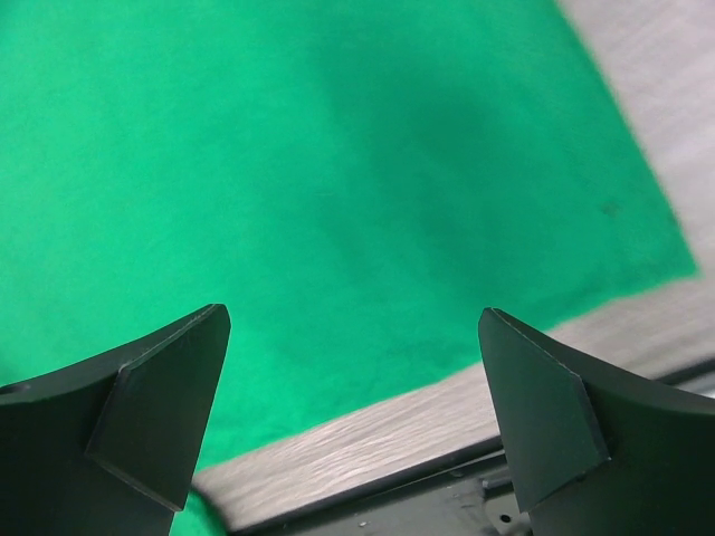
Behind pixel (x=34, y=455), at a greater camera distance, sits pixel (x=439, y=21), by 120 mm.
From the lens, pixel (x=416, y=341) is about 239 mm away.
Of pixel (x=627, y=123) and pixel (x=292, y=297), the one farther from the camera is pixel (x=292, y=297).
